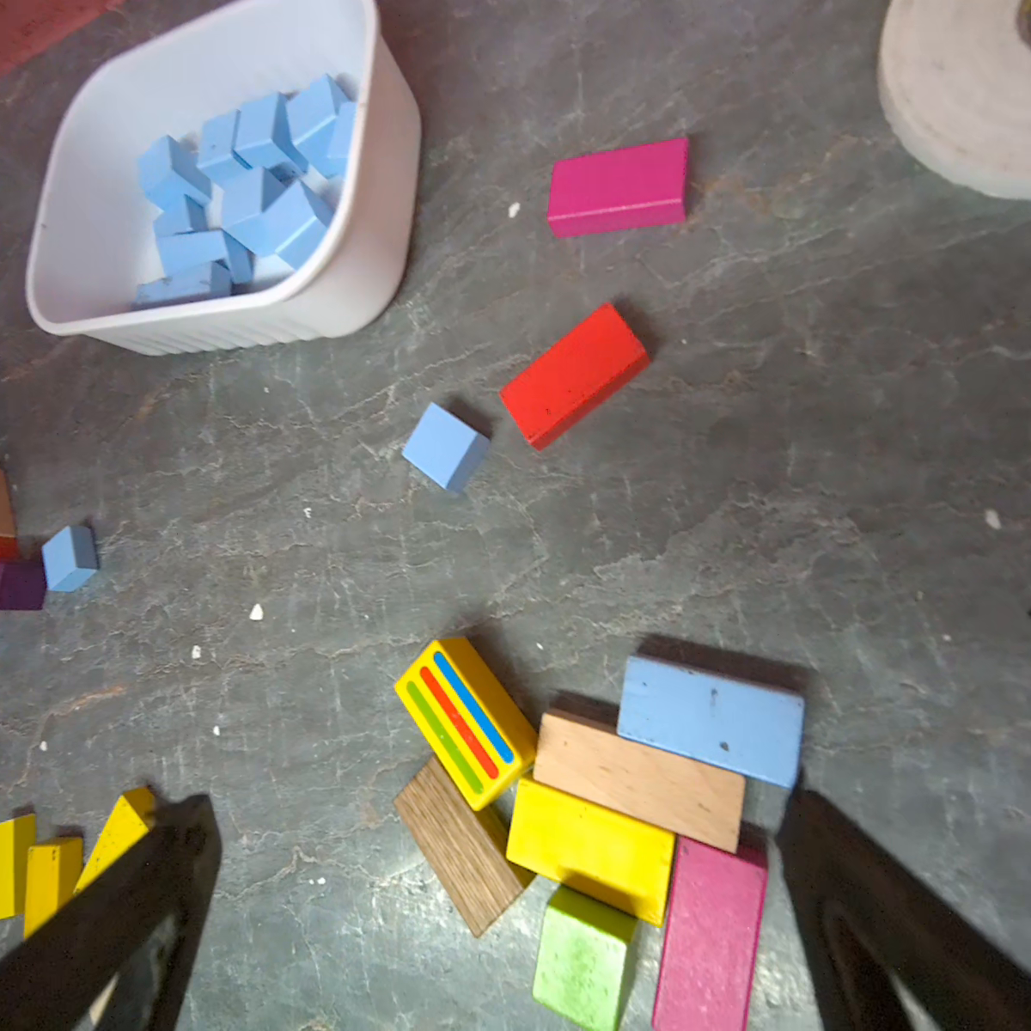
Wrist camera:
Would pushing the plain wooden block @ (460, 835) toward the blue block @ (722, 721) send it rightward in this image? yes
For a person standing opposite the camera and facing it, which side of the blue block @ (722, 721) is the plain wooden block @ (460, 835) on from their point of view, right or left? right
